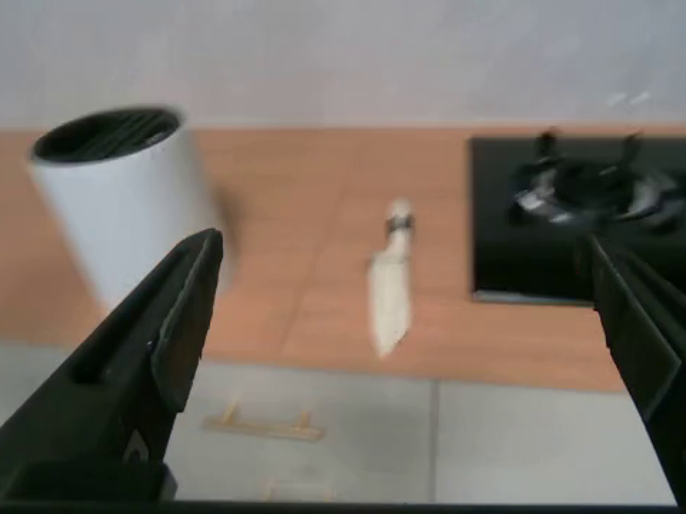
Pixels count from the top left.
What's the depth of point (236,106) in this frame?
96.6 centimeters
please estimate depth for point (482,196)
61.0 centimeters
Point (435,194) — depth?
63.1 centimeters
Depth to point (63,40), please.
94.2 centimeters
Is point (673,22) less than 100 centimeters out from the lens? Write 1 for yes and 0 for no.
1
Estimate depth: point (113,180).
43.0 centimeters
